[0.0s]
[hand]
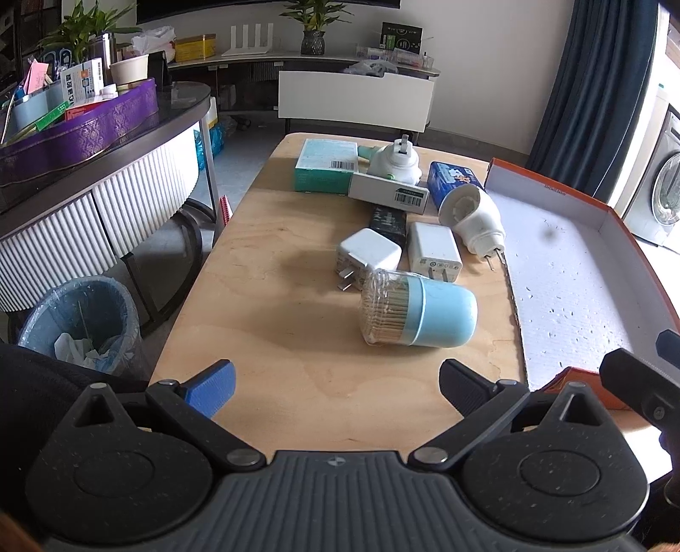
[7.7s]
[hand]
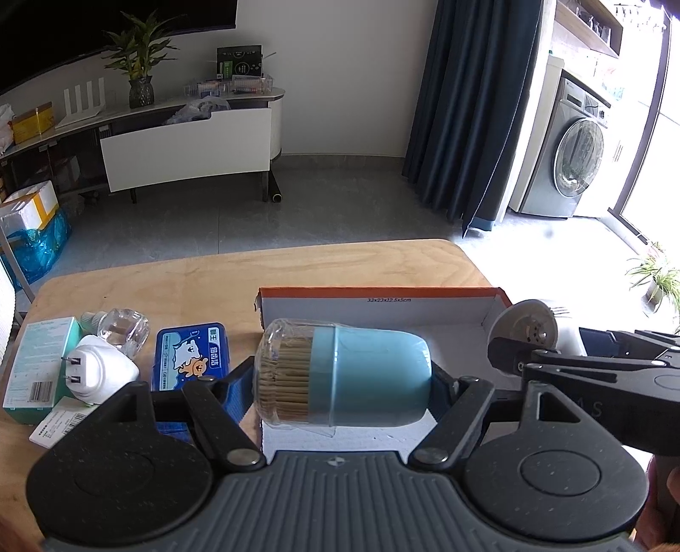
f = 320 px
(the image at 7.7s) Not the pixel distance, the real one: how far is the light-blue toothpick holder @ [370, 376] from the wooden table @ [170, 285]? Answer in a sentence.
Measured in 3D, the distance from the light-blue toothpick holder @ [370, 376] to the wooden table @ [170, 285] is 27.7 cm.

